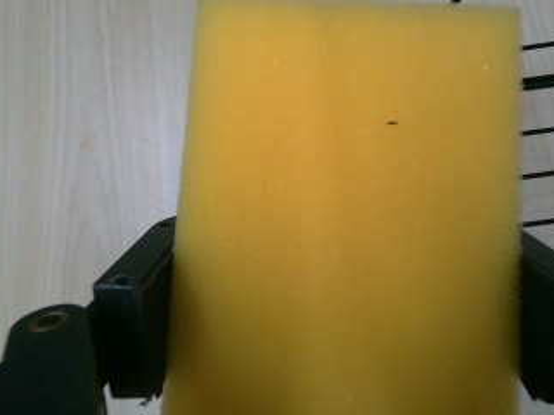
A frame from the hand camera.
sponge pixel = x=347, y=208
